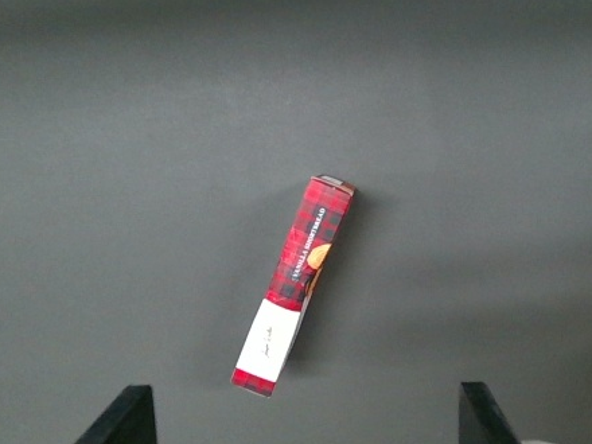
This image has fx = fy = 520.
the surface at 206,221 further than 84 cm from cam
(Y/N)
N
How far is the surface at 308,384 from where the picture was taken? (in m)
0.579 m
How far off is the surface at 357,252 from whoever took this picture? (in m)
0.557 m
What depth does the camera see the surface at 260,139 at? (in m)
0.555 m
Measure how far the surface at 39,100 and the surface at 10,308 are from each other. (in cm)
23.3 cm
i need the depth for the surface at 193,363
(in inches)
23.4 in
